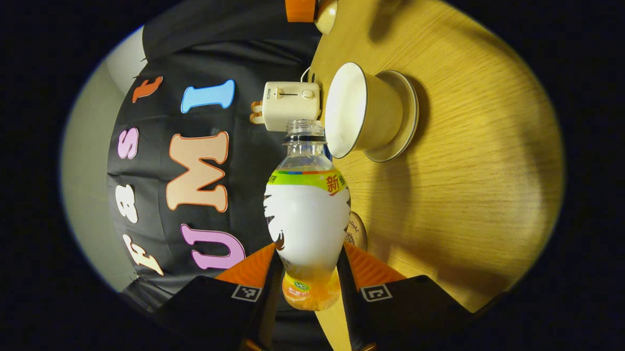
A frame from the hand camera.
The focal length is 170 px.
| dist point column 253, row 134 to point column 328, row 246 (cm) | 68.3 |
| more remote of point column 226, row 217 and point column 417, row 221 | point column 226, row 217 |
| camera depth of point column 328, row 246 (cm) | 9.5 |
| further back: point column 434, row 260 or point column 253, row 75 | point column 253, row 75 |
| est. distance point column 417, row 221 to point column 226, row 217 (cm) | 66.3 |
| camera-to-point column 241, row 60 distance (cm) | 67.4 |
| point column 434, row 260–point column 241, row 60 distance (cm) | 110.4 |
